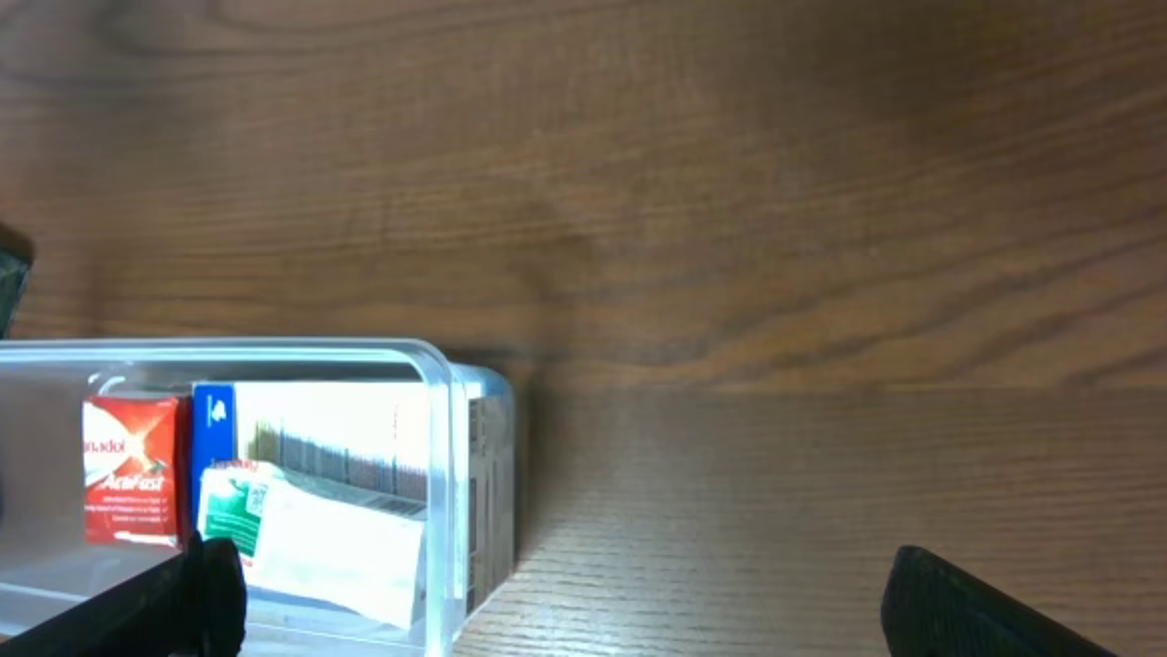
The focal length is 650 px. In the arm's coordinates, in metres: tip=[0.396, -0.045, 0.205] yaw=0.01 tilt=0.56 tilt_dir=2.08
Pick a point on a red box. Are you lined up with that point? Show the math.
Red box: at (135, 427)
Going straight down, the gripper lands at: (699, 460)
Error right in the picture ≈ -0.276 m
Error up in the picture ≈ 0.011 m
Picture right, in the arm's axes = (cos(yaw), sin(yaw)) = (cos(0.01), sin(0.01)) = (1.000, 0.010)
Picture up, in the arm's axes = (-sin(yaw), cos(yaw)) = (-0.010, 1.000)
Move = error right · picture right + error up · picture up = -0.276 · (1.000, 0.010) + 0.011 · (-0.010, 1.000) = (-0.276, 0.008) m
Target = tip + move = (0.396, -0.045) + (-0.276, 0.008) = (0.120, -0.037) m
Distance to move = √((-0.276)² + 0.008²) = 0.276 m
Lined up (within 0.02 m)? 0.276 ≥ 0.02, so no
